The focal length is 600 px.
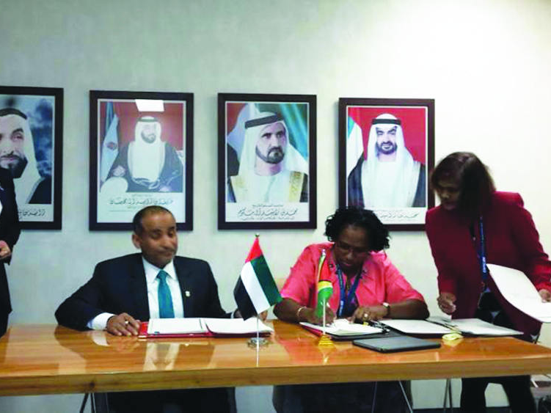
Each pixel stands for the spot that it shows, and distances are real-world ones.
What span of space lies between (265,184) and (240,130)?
347mm

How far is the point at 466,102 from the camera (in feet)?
12.5

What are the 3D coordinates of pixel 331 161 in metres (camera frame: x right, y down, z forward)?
(0.34, -0.27, 3.63)

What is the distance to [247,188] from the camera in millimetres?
3506

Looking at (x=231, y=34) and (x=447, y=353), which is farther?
(x=231, y=34)

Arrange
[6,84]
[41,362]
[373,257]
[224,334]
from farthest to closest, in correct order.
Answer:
[6,84]
[373,257]
[224,334]
[41,362]

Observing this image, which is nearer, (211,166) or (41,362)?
(41,362)

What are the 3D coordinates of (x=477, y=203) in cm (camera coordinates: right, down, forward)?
(83, -1, 251)

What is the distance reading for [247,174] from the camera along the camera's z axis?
11.5 ft

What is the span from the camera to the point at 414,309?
2.49 meters

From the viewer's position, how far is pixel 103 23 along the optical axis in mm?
3420

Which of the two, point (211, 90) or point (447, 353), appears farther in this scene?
point (211, 90)

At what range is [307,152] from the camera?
358 cm

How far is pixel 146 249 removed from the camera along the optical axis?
7.91 ft

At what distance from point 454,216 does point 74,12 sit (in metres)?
2.38

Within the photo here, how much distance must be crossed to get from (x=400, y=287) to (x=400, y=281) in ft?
0.11

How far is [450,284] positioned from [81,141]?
213 cm

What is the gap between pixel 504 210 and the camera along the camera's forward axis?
2542 millimetres

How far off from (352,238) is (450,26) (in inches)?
75.6

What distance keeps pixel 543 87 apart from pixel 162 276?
2.80m

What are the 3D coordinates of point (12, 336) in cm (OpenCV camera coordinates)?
(-92, 45, 204)

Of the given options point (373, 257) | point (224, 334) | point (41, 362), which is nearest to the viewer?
point (41, 362)

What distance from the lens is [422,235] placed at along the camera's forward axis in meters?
3.71
